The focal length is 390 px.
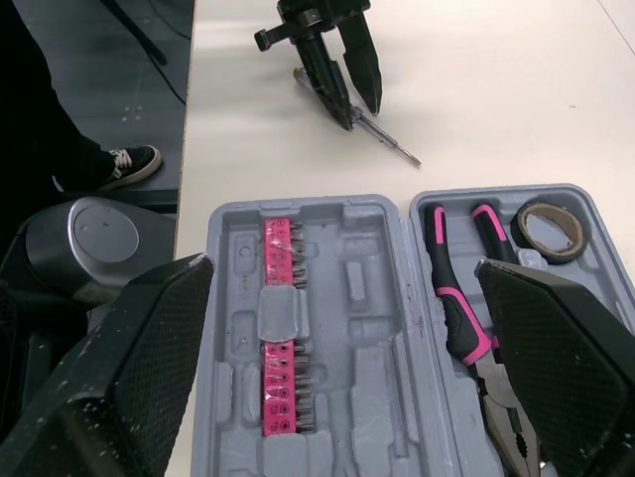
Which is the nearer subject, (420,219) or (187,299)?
(187,299)

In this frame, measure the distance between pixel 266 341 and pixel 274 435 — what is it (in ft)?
0.151

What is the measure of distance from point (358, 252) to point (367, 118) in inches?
4.73

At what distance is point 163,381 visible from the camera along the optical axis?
0.068m

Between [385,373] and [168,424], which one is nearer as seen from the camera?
[168,424]

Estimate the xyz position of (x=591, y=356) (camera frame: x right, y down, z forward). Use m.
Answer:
(0.043, 0.018, 0.060)

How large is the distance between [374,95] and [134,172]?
3.176ft

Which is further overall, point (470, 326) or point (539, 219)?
point (539, 219)

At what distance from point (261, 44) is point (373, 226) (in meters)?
0.153

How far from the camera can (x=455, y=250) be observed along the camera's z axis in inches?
9.68

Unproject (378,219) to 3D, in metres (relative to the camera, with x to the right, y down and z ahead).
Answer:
(0.038, -0.014, 0.243)

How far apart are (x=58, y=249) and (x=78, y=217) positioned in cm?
3.2

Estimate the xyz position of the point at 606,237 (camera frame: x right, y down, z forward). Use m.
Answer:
(0.175, -0.003, 0.232)

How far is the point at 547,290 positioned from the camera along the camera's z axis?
73 mm

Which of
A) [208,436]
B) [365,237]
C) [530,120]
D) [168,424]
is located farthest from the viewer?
[530,120]

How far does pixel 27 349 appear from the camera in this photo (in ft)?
0.773

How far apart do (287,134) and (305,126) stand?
0.052 ft

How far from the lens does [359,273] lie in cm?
23.1

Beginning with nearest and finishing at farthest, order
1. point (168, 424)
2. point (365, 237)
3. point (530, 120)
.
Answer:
point (168, 424)
point (365, 237)
point (530, 120)

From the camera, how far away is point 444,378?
0.197 metres

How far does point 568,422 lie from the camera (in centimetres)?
6.6

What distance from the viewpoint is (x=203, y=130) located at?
0.995 ft

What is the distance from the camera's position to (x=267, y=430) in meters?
0.189
